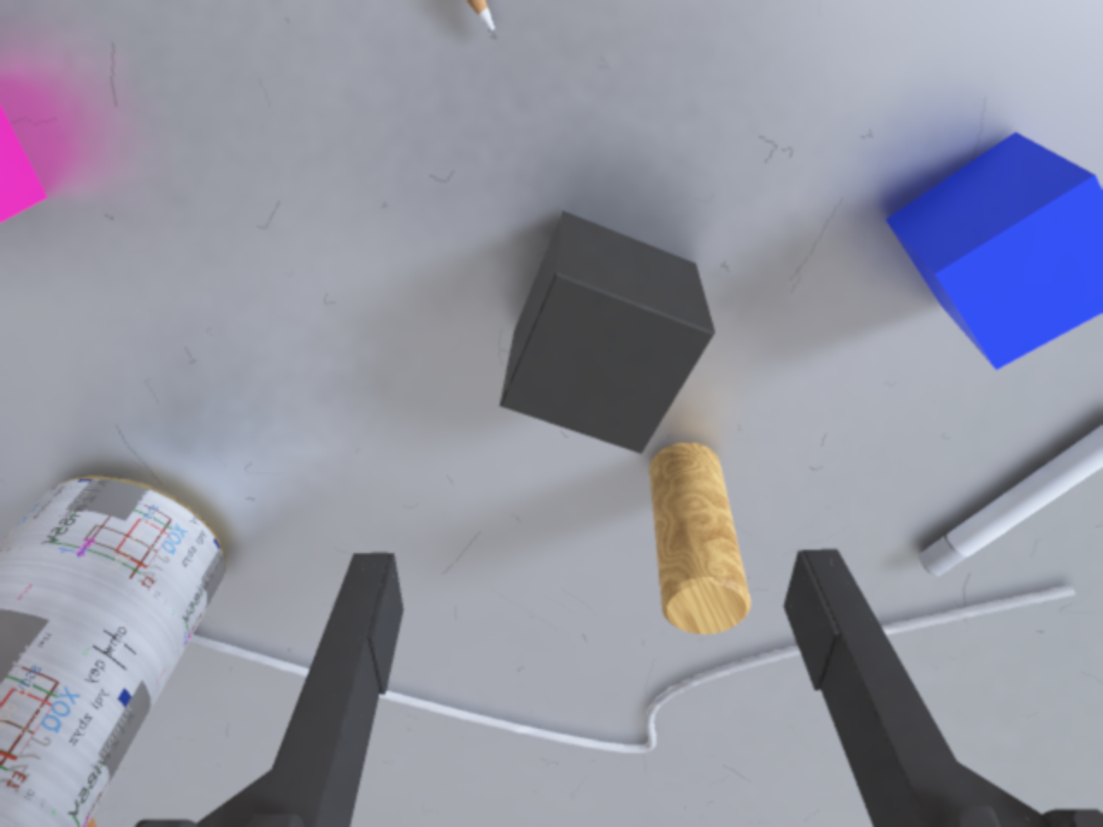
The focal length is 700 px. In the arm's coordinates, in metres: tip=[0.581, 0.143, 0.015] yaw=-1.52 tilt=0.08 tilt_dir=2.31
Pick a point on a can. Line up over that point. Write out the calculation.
Can: pixel (92, 636)
Going straight down, the gripper lands at: (595, 370)
Offset right in the picture ≈ -0.140 m
Offset up in the picture ≈ -0.057 m
Picture right, in the arm's axes = (cos(yaw), sin(yaw)) = (cos(-1.52), sin(-1.52)) = (0.051, -0.999)
Picture up, in the arm's axes = (-sin(yaw), cos(yaw)) = (0.999, 0.051)
Move = offset right × picture right + offset up × picture up = -0.140 × (0.051, -0.999) + (-0.057) × (0.999, 0.051) = (-0.064, 0.137) m
Goal = tip + move = (0.581, 0.143) + (-0.064, 0.137) = (0.517, 0.280) m
Length of the move = √((-0.064)² + 0.137²) = 0.151 m
Already lined up (within 0.02 m)? 0.151 ≥ 0.02, so no
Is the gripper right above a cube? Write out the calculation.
Cube: pixel (1010, 247)
Going straight down, the gripper lands at: (595, 370)
Offset right in the picture ≈ 0.084 m
Offset up in the picture ≈ 0.054 m
Picture right, in the arm's axes = (cos(yaw), sin(yaw)) = (cos(-1.52), sin(-1.52)) = (0.051, -0.999)
Picture up, in the arm's axes = (-sin(yaw), cos(yaw)) = (0.999, 0.051)
Move = offset right × picture right + offset up × picture up = 0.084 × (0.051, -0.999) + 0.054 × (0.999, 0.051) = (0.058, -0.081) m
Goal = tip + move = (0.581, 0.143) + (0.058, -0.081) = (0.639, 0.062) m
Length of the move = √(0.058² + (-0.081)²) = 0.100 m
Lined up (within 0.02 m)? 0.100 ≥ 0.02, so no
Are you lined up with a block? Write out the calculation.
Block: pixel (605, 335)
Going straight down, the gripper lands at: (595, 370)
Offset right in the picture ≈ 0.001 m
Offset up in the picture ≈ 0.034 m
Picture right, in the arm's axes = (cos(yaw), sin(yaw)) = (cos(-1.52), sin(-1.52)) = (0.051, -0.999)
Picture up, in the arm's axes = (-sin(yaw), cos(yaw)) = (0.999, 0.051)
Move = offset right × picture right + offset up × picture up = 0.001 × (0.051, -0.999) + 0.034 × (0.999, 0.051) = (0.034, 0.001) m
Goal = tip + move = (0.581, 0.143) + (0.034, 0.001) = (0.615, 0.144) m
Length of the move = √(0.034² + 0.001²) = 0.034 m
Lined up (within 0.02 m)? 0.034 ≥ 0.02, so no
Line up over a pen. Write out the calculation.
Pen: pixel (1015, 503)
Going straight down, the gripper lands at: (595, 370)
Offset right in the picture ≈ 0.132 m
Offset up in the picture ≈ -0.040 m
Picture right, in the arm's axes = (cos(yaw), sin(yaw)) = (cos(-1.52), sin(-1.52)) = (0.051, -0.999)
Picture up, in the arm's axes = (-sin(yaw), cos(yaw)) = (0.999, 0.051)
Move = offset right × picture right + offset up × picture up = 0.132 × (0.051, -0.999) + (-0.040) × (0.999, 0.051) = (-0.033, -0.134) m
Goal = tip + move = (0.581, 0.143) + (-0.033, -0.134) = (0.548, 0.009) m
Length of the move = √((-0.033)² + (-0.134)²) = 0.138 m
Already lined up (within 0.02 m)? 0.138 ≥ 0.02, so no
